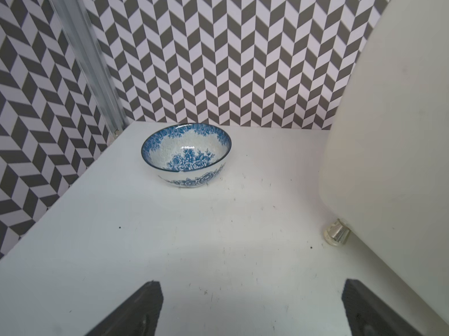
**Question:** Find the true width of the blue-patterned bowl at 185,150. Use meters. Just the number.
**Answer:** 0.118

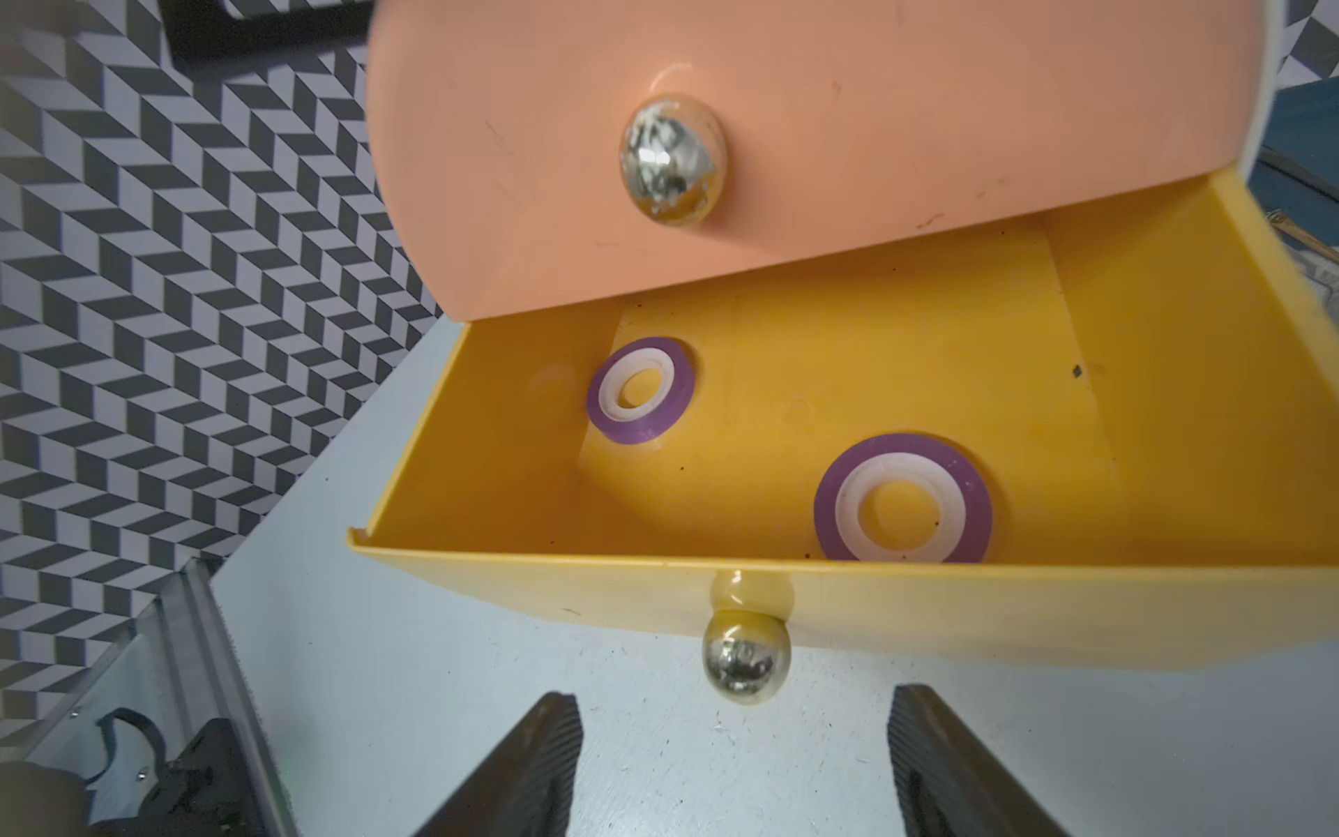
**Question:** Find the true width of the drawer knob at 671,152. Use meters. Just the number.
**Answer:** 0.021

